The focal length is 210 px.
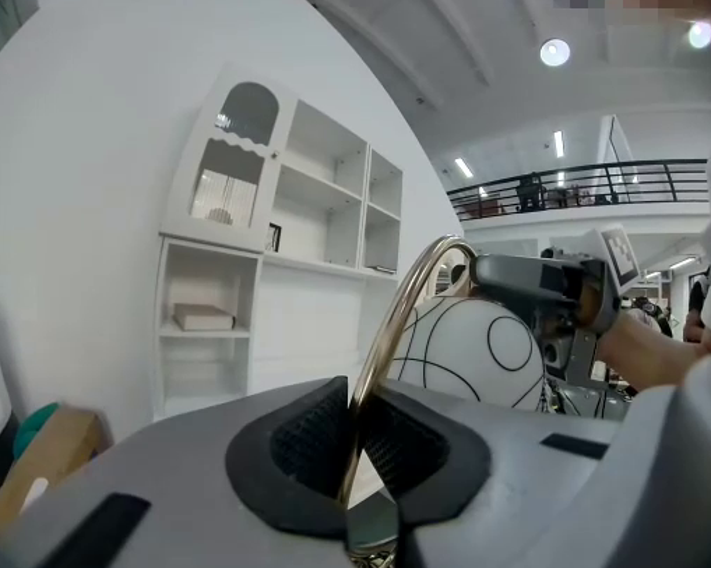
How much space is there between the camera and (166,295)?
1.918 ft

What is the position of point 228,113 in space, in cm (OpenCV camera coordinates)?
(-39.3, -52.5, 47.5)

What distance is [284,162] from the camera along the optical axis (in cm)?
63.3

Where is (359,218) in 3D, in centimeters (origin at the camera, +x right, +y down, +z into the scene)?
(1.9, -28.5, 88.4)

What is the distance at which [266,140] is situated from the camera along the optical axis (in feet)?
1.866

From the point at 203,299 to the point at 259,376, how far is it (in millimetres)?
392

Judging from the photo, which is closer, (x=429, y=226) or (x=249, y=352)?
(x=249, y=352)

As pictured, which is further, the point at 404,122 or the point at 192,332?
the point at 404,122

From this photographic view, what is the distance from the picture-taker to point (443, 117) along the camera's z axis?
3907mm

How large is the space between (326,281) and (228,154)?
712mm

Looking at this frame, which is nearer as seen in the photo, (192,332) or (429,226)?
(192,332)

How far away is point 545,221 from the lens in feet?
9.570

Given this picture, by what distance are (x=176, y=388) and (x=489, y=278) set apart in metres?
0.934

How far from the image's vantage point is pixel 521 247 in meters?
3.425

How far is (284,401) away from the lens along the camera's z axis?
0.079 m

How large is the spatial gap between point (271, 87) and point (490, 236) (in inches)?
166.97

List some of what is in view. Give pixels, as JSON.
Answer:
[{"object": "globe", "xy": [475, 352]}]

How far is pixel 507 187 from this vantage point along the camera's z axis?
385.7cm
